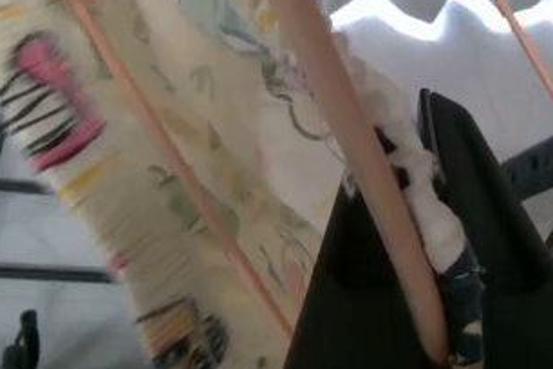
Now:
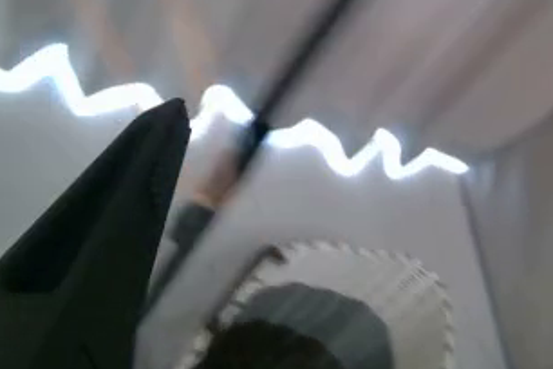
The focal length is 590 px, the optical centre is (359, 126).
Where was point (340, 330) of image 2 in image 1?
out of view
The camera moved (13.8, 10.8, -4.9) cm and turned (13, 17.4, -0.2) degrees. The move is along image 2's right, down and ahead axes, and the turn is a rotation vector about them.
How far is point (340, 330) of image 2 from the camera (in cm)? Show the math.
Same point in image 1: out of view, so can't triangulate
Depth ≈ 101.4 cm
